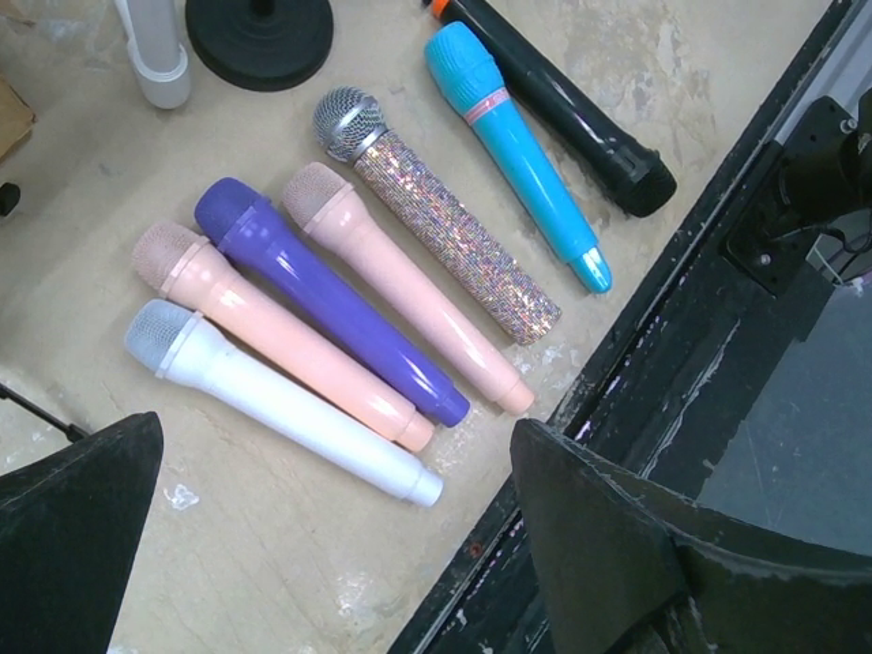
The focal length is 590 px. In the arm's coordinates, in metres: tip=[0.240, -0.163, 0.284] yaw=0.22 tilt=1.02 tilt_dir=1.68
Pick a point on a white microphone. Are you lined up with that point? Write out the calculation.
White microphone: at (277, 401)
Spot straight below the gripper: (285, 427)
Offset right in the picture: about -0.006 m
Offset up in the picture: about 0.017 m
Picture right, in the arm's axes = (cos(yaw), sin(yaw)) = (cos(0.22), sin(0.22)) = (0.976, 0.218)
Picture up, in the arm's axes = (-sin(yaw), cos(yaw)) = (-0.218, 0.976)
Move = offset right * picture right + offset up * picture up = -0.006 * (0.976, 0.218) + 0.017 * (-0.218, 0.976) = (-0.010, 0.015) m
New position = tip + move = (0.240, -0.163) + (-0.010, 0.015) = (0.230, -0.148) m
Distance to move = sqrt((-0.010)^2 + 0.015^2) = 0.018 m
Lined up (within 0.02 m)? 0.018 < 0.02, so yes
